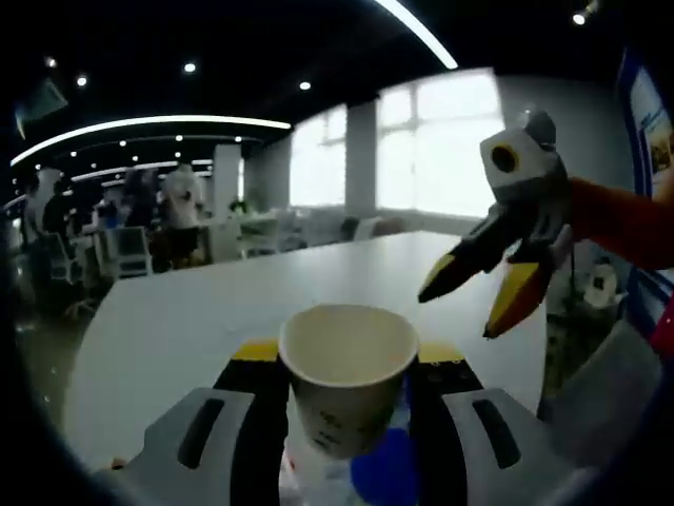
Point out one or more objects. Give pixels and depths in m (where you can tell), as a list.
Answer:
- white chair (611, 390)
- white paper cup (348, 380)
- white table (211, 306): 0.534 m
- blue cap (385, 474)

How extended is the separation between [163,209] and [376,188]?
274.8cm

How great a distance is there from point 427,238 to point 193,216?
2.405m

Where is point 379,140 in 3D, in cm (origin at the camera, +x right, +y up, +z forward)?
(47.8, 150.2, 288.6)

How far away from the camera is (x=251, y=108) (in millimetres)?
3529

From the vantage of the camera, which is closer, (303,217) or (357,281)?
(357,281)

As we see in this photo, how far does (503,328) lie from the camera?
0.277 ft

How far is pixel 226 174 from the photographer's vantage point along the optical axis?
15.992 ft

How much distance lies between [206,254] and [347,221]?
6.495ft

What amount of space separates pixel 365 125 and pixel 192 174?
2472mm

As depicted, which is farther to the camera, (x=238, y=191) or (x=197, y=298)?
(x=238, y=191)

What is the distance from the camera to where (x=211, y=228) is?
257.9 centimetres

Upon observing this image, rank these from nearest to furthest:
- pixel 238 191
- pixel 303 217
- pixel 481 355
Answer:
1. pixel 481 355
2. pixel 303 217
3. pixel 238 191

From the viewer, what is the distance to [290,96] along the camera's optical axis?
3320 mm

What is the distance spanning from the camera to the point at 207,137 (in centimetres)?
397.5

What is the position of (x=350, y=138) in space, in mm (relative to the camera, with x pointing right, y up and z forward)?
(69, 1721, 3260)

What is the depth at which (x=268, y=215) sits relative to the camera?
313.9 centimetres

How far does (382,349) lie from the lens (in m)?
0.097
